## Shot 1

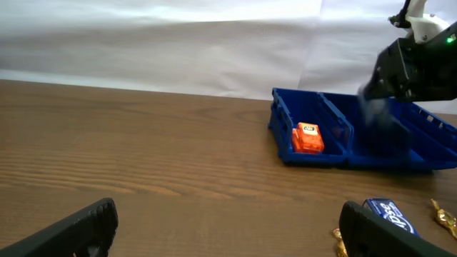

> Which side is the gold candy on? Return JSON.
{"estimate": "right"}
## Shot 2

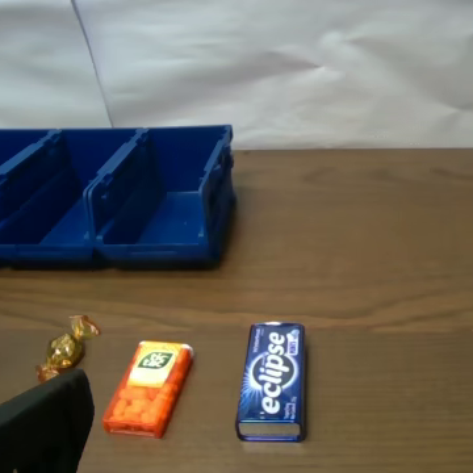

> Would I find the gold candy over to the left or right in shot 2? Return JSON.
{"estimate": "left"}
